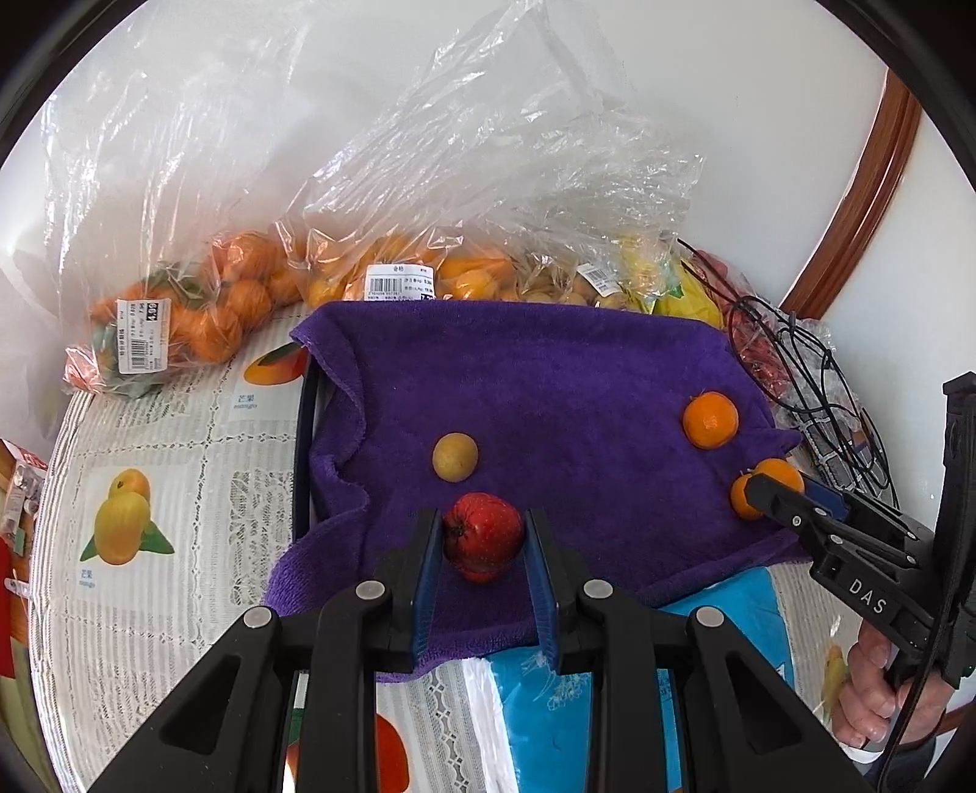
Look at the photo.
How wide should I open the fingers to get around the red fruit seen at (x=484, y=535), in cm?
2.6cm
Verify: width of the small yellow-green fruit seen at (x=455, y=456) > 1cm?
Yes
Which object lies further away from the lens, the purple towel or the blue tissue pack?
The purple towel
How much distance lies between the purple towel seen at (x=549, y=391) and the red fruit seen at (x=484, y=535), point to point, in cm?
16.3cm
